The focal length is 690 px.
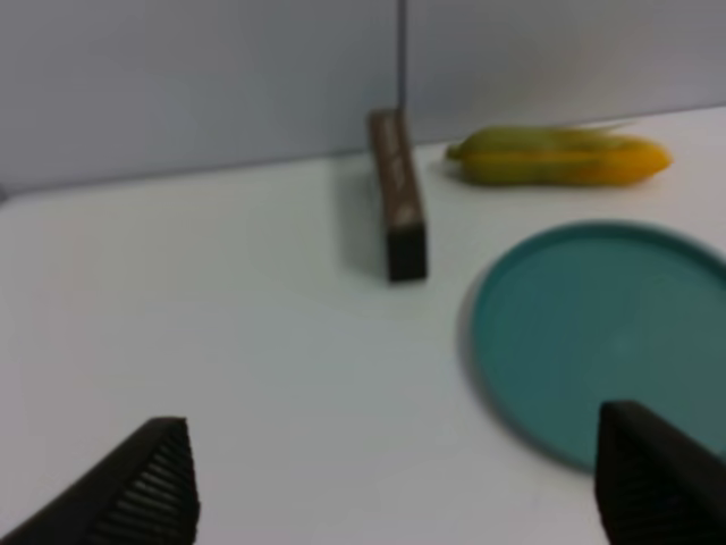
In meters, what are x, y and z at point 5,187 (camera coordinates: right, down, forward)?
(-0.352, -0.086, 0.671)

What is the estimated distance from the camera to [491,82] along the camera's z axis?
2.228 feet

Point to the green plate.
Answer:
(601,329)

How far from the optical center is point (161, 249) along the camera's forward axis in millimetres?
601

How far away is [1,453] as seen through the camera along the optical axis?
0.465 meters

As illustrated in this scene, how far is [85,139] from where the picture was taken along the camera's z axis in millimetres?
656

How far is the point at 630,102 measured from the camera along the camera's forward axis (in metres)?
0.723

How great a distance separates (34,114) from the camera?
0.636 meters

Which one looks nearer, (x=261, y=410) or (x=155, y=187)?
(x=261, y=410)

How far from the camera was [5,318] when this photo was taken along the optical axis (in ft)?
1.831

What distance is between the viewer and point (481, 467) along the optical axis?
0.437 m

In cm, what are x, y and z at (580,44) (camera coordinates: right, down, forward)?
(20.3, -22.3, 66.9)

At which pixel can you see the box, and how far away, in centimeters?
[397,193], 52.7 centimeters

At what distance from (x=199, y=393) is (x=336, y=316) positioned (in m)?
0.117

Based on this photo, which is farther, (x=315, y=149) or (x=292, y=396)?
(x=315, y=149)

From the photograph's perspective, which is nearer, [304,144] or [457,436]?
[457,436]

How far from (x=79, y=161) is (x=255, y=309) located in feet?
0.865

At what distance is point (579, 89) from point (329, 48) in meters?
0.264

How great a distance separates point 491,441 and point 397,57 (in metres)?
0.360
